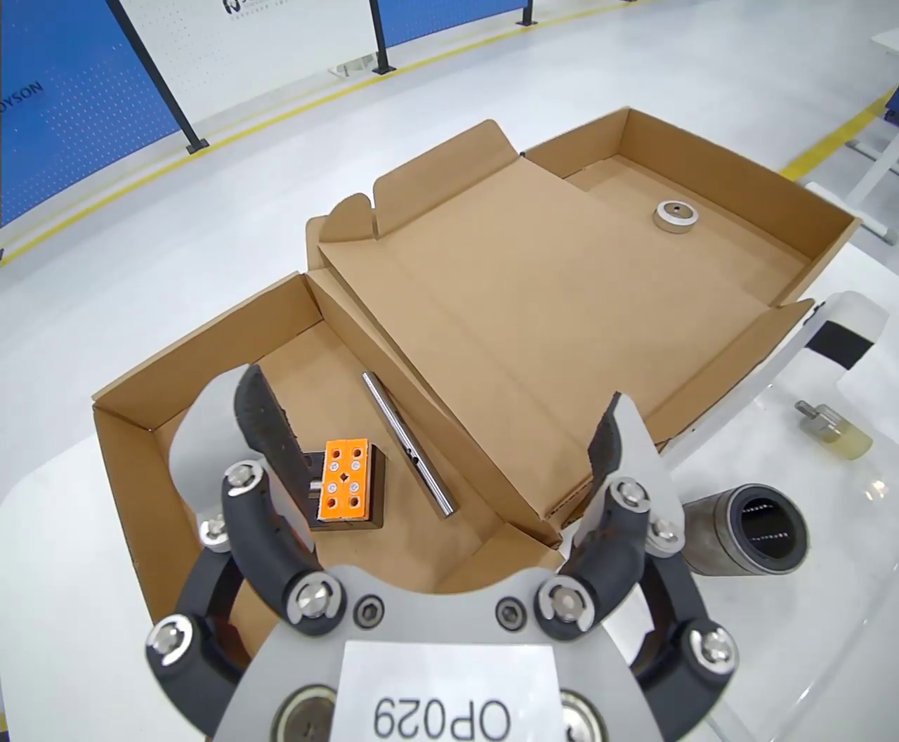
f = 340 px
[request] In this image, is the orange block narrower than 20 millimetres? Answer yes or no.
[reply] no
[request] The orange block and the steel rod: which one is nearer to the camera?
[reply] the orange block
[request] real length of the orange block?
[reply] 57 millimetres
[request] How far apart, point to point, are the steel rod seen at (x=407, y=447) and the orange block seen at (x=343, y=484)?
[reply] 67 millimetres
